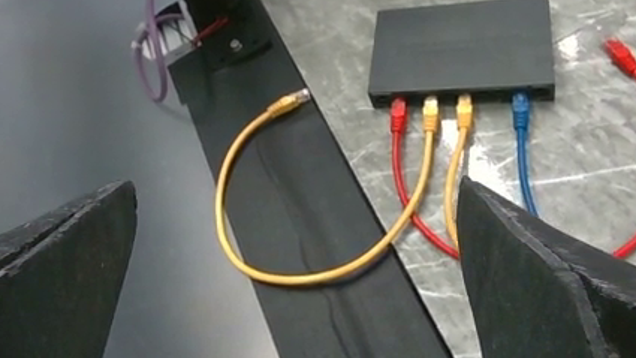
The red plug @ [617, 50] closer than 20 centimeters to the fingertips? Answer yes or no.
No
